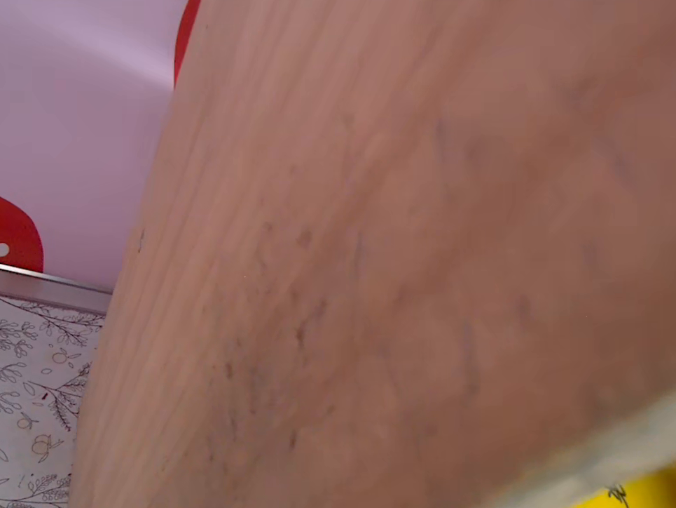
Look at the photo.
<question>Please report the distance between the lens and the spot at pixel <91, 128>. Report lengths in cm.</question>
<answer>around 37.2 cm</answer>
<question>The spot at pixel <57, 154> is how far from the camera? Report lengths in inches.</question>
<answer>around 15.0 in</answer>
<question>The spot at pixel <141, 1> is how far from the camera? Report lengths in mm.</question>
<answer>around 324 mm</answer>
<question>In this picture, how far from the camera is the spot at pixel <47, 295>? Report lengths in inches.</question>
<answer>around 16.7 in</answer>
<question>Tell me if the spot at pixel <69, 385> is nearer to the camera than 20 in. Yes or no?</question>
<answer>yes</answer>
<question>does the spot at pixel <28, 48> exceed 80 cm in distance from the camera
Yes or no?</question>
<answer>no</answer>
